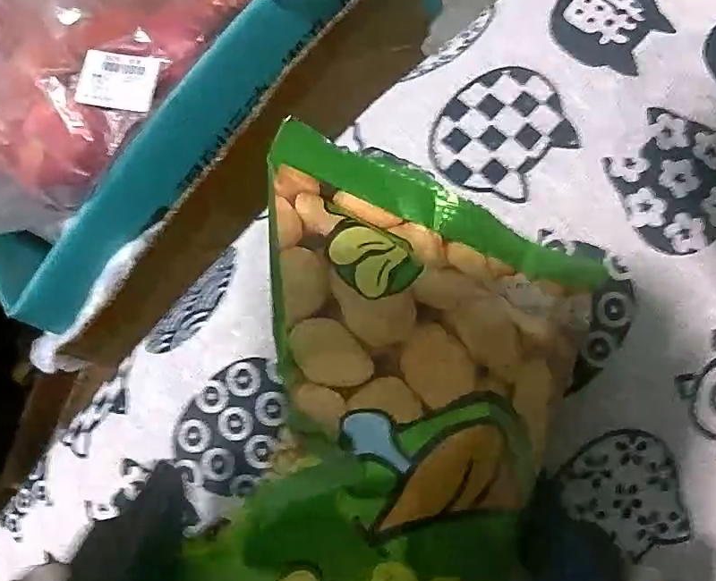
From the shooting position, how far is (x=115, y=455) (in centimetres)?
14.9

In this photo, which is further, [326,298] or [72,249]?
[72,249]

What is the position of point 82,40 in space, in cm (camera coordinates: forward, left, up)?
(23.5, 13.9, 13.1)

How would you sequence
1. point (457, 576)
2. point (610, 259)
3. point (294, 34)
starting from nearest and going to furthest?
point (457, 576)
point (610, 259)
point (294, 34)

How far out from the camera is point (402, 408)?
84 mm

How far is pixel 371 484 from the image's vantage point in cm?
8.1

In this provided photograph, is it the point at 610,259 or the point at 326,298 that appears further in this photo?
the point at 610,259

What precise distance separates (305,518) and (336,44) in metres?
0.290

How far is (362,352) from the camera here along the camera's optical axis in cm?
8.7

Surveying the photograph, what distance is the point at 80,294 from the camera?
0.277m

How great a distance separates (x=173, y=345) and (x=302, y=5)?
21.6 cm

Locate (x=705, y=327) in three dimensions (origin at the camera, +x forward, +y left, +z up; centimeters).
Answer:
(11.5, -8.5, -0.8)

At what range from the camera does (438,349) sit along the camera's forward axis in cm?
8.6

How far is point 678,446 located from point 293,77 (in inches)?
10.64

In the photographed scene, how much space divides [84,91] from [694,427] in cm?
28.3

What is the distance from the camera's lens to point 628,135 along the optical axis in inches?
5.19

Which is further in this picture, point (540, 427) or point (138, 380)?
point (138, 380)

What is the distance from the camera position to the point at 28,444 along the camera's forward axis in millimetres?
547

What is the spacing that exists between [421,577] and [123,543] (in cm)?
4.9

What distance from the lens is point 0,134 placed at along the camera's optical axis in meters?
0.228

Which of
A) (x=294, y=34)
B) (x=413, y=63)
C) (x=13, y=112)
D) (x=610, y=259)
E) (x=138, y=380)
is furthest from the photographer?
(x=413, y=63)

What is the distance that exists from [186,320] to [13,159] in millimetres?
177

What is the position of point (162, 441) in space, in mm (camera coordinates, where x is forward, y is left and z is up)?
(145, 56, -43)
